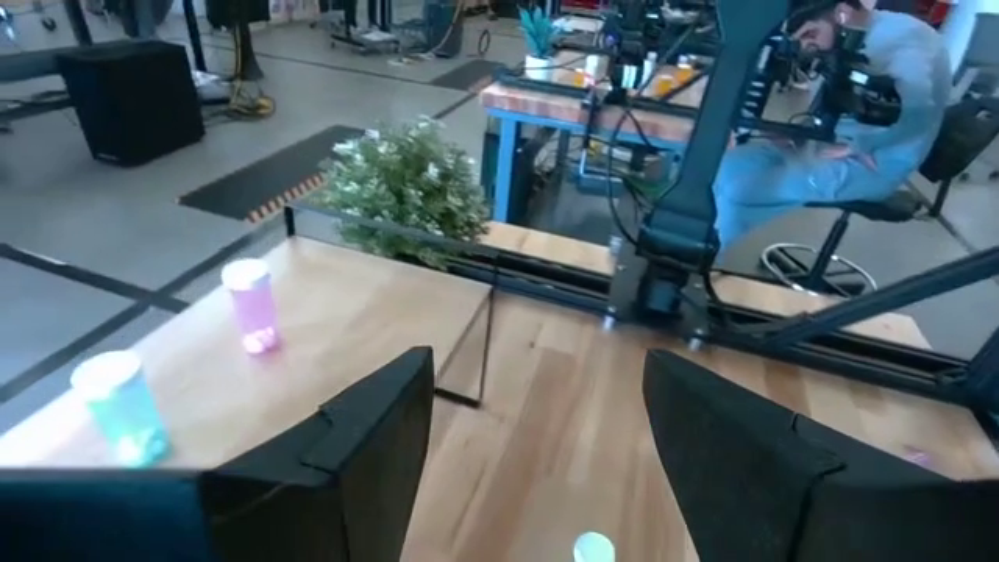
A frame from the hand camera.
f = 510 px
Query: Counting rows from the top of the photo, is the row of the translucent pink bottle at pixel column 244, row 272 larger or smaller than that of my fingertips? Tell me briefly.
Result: The row number is smaller for the translucent pink bottle at pixel column 244, row 272.
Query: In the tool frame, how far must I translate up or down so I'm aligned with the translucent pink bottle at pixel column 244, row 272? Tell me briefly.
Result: Go 4.5 centimetres down.
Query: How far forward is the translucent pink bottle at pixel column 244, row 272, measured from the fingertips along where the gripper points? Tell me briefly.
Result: 20.2 centimetres.
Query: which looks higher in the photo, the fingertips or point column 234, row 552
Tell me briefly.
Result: The fingertips are higher in the photo.
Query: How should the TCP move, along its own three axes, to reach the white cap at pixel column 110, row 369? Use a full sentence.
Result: The gripper should go 20.1 centimetres left, 6.5 centimetres down and 11.6 centimetres forward.
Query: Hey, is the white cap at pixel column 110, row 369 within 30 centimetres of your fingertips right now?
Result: yes
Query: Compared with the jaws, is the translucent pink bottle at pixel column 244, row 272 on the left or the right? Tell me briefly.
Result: Looks like left.
